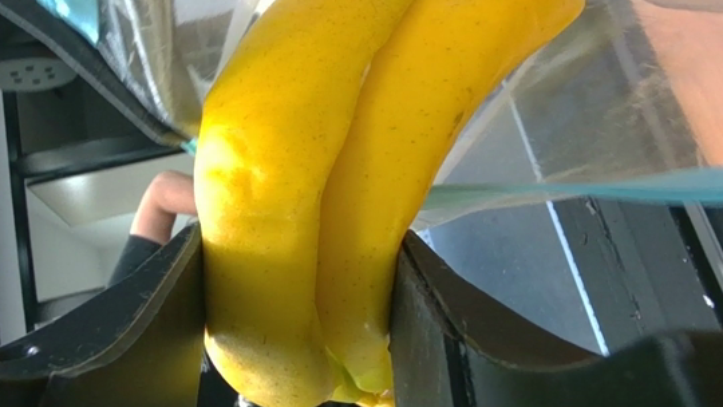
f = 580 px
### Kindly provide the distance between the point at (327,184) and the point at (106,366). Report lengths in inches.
2.5

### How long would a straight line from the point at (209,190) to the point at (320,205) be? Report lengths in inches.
1.0

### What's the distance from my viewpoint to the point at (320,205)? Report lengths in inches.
4.7

